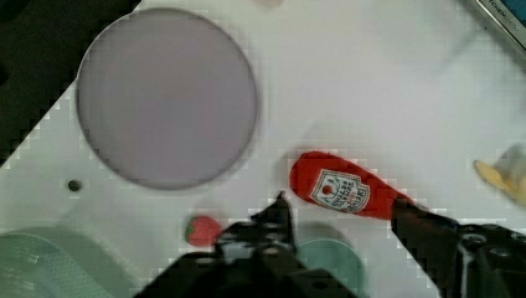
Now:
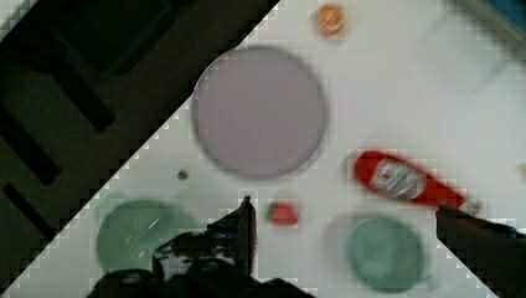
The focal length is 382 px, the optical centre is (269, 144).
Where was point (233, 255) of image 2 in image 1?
on the gripper
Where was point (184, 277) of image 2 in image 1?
on the gripper
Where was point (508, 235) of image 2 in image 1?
on the gripper
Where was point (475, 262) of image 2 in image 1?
on the gripper
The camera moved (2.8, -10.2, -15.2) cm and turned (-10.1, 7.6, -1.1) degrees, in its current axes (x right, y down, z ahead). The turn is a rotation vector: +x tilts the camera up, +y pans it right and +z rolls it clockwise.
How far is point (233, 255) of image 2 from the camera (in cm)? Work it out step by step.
Match in image 1: it moves with the camera, so can't triangulate
Depth by eye ~ 11.0 cm
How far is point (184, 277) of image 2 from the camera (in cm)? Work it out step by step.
Match in image 1: it moves with the camera, so can't triangulate
Depth by eye ~ 10.5 cm
